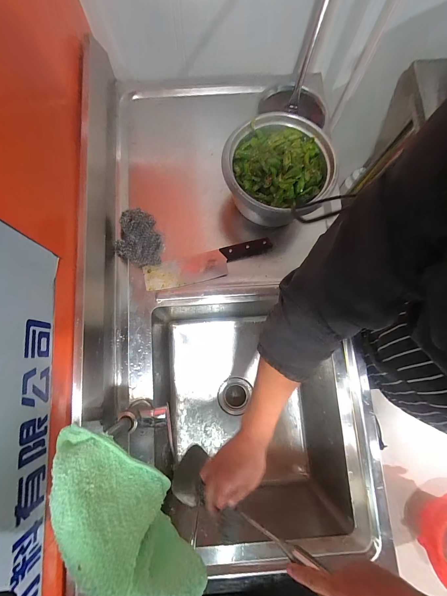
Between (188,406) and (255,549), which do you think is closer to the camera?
(255,549)

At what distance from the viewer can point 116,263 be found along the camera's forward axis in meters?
0.603

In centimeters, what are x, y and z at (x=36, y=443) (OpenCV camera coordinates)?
(-26.5, 20.7, 34.2)

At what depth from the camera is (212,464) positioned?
430 mm

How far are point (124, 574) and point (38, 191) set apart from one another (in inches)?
50.61

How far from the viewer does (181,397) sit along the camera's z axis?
2.545 feet

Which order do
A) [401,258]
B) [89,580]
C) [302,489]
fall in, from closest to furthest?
1. [89,580]
2. [401,258]
3. [302,489]

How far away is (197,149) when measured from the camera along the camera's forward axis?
0.940 meters

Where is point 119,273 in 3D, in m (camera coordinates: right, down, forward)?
(-0.246, -0.055, 0.602)

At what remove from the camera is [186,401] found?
77.6 cm

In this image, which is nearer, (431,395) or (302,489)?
(431,395)

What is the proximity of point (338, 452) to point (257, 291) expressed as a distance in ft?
1.836

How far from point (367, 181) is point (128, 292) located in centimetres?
110.0

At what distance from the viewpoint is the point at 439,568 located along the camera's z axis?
37.05 inches

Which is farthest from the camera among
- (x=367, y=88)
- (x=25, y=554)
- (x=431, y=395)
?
(x=367, y=88)

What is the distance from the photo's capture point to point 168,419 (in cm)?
48.4

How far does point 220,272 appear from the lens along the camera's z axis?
61.1cm

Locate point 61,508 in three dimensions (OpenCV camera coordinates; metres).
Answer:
(-0.150, 0.195, 0.220)

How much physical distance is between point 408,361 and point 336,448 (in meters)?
0.469

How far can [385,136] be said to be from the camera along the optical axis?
3.557 feet

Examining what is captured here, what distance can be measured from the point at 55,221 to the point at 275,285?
3.684 ft

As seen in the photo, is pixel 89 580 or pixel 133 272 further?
pixel 133 272

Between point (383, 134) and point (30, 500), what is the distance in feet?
4.823
